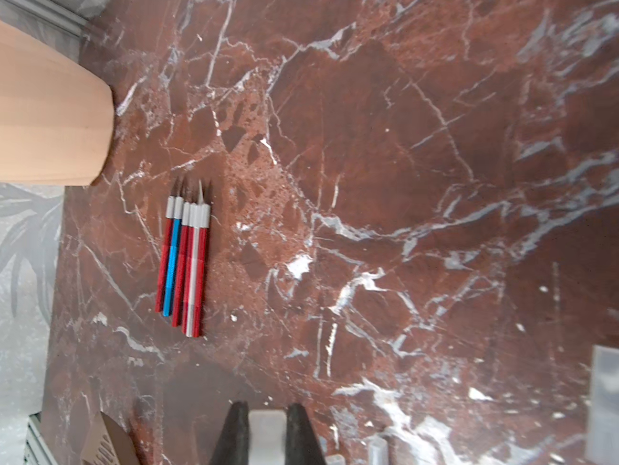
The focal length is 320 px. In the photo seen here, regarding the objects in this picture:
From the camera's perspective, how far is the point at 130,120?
0.40m

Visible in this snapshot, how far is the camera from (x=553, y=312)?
0.513 feet

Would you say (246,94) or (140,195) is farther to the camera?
(140,195)

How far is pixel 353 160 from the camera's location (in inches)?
8.47

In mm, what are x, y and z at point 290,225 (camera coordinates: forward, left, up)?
(238, 16, 5)

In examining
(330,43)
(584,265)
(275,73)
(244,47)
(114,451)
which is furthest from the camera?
(114,451)

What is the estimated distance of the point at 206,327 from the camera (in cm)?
28.2

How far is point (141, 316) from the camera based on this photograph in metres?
0.35

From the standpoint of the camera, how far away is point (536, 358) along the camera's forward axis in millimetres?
158

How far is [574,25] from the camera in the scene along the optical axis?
161 millimetres

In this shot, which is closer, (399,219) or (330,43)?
(399,219)

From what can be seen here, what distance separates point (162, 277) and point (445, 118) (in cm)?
28.1

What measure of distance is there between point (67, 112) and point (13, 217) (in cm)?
30.6

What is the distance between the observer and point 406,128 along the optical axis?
198 mm

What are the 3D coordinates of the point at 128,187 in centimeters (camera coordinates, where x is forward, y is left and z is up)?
(39.1, 23.8, 5.5)

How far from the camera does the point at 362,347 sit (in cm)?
20.1

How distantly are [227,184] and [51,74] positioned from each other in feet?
0.96

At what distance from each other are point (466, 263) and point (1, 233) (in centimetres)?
71.8

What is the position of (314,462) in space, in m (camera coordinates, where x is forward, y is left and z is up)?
(0.071, -0.001, -0.047)

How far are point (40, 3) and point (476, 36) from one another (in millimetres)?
729

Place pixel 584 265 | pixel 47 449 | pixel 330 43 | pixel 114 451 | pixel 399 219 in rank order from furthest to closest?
pixel 47 449 > pixel 114 451 > pixel 330 43 > pixel 399 219 > pixel 584 265

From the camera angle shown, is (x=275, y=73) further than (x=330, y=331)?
Yes

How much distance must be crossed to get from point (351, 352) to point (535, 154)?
13.5 cm
